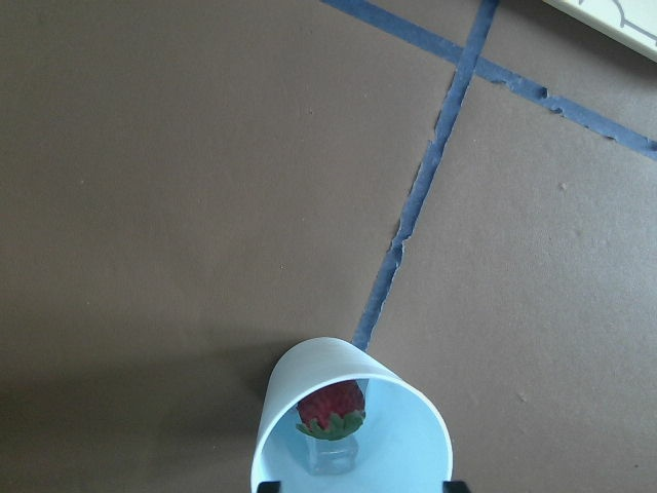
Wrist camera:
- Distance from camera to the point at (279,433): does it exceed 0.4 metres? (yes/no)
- no
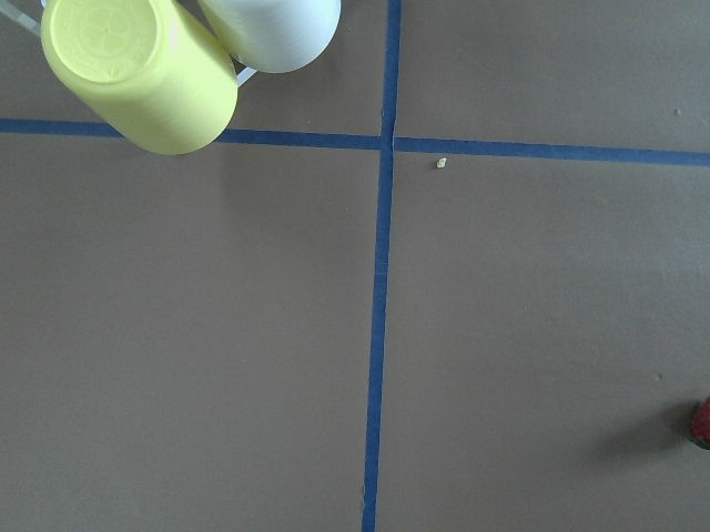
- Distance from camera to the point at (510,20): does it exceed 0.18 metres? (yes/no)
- yes
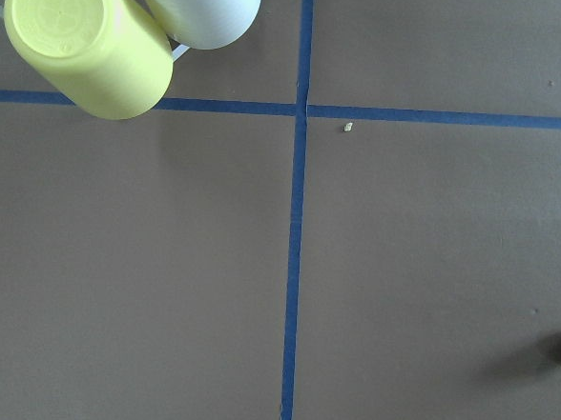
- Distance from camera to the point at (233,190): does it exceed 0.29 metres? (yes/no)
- yes
